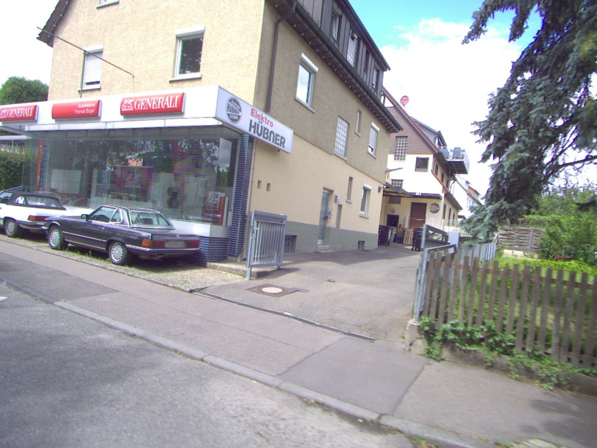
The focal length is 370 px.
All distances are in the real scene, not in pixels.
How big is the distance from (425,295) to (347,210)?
459 inches

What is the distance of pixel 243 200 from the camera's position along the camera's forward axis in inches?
401

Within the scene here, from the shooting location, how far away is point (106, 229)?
869 centimetres

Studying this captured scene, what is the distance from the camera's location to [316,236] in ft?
46.0

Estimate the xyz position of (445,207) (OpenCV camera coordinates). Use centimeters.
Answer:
(1301, -143, 3190)

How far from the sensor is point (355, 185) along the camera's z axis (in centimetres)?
1703

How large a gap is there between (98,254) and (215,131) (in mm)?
4410

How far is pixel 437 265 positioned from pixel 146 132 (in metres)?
9.84

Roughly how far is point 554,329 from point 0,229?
16.0 m

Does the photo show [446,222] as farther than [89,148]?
Yes

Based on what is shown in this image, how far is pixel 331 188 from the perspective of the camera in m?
14.9

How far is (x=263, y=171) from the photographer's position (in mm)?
10896

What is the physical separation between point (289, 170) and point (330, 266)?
10.9ft

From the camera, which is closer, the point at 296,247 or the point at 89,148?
the point at 296,247

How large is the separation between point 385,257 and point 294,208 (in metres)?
5.78

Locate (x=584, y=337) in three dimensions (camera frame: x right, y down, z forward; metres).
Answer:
(3.23, 1.23, 3.96)

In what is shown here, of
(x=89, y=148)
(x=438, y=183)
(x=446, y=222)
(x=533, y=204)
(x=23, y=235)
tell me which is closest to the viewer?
(x=533, y=204)

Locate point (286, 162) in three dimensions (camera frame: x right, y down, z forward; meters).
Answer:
(-0.38, -1.89, 11.88)

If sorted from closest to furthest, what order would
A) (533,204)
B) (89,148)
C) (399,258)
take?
(533,204) < (89,148) < (399,258)

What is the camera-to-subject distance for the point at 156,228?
360 inches

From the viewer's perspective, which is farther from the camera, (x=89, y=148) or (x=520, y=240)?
(x=520, y=240)

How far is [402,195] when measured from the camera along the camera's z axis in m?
28.1

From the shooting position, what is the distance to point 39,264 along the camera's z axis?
308 inches
